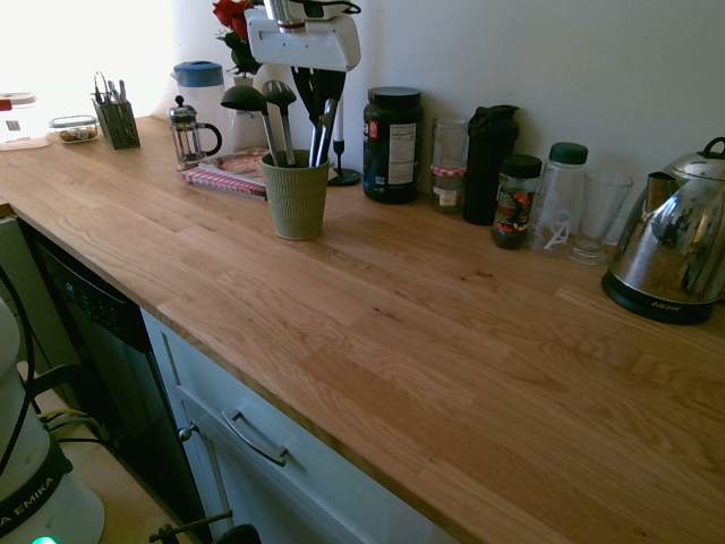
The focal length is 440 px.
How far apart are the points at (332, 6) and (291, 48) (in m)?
0.112
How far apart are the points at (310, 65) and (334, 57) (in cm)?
5.2
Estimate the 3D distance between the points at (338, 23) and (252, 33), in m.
0.172
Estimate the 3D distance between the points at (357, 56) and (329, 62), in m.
0.046
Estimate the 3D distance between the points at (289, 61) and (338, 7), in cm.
13.3
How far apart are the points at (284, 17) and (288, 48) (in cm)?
6.4
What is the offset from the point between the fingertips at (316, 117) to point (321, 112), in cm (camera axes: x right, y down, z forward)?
0.9, -0.6, -0.7
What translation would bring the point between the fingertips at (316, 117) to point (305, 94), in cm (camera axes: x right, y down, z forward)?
-1.6, -2.7, -3.6
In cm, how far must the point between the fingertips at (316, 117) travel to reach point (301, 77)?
7.7
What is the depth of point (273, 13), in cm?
66.1
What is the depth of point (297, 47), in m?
0.711
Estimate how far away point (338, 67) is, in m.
0.699
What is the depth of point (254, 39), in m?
0.742
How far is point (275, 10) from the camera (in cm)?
65.6
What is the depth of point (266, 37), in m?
0.731
